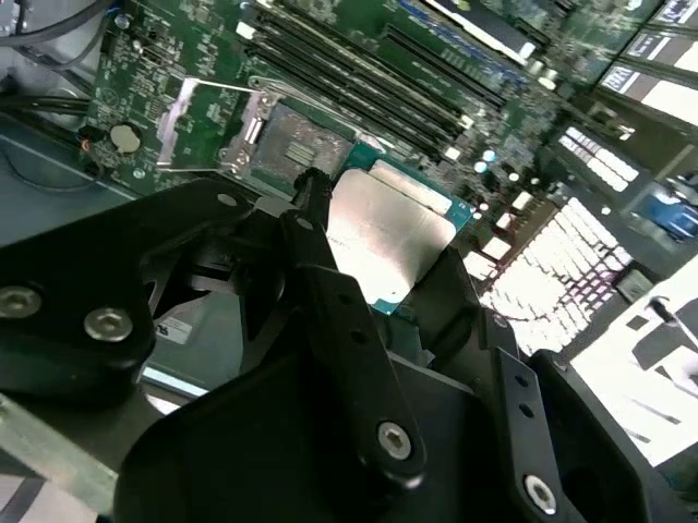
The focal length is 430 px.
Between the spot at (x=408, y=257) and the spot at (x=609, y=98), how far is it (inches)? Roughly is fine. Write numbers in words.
seven inches
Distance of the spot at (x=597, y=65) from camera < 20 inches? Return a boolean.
true
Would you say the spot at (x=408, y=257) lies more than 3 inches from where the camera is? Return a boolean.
true
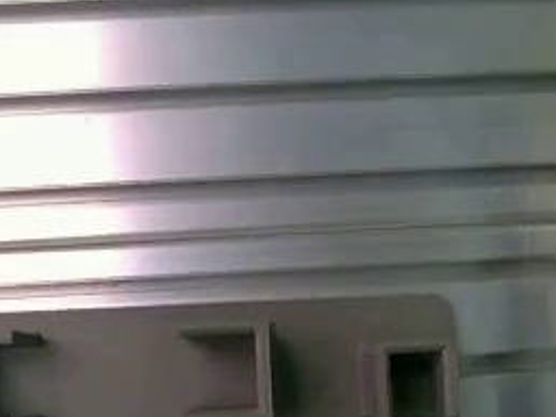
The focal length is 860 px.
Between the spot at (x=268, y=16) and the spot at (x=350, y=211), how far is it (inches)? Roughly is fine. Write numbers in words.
four inches
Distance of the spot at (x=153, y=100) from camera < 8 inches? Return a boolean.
false
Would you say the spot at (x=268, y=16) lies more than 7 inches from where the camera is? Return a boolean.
true
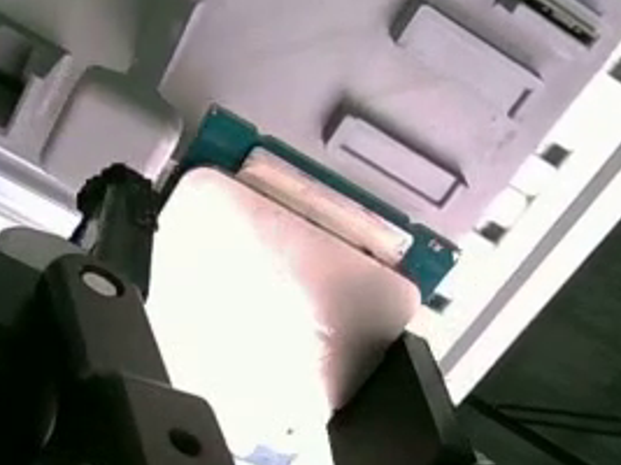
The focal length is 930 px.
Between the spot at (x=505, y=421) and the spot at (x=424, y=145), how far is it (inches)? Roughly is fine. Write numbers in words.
thirty-nine inches
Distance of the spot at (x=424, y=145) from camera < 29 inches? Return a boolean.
true
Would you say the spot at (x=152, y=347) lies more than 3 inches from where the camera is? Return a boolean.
true
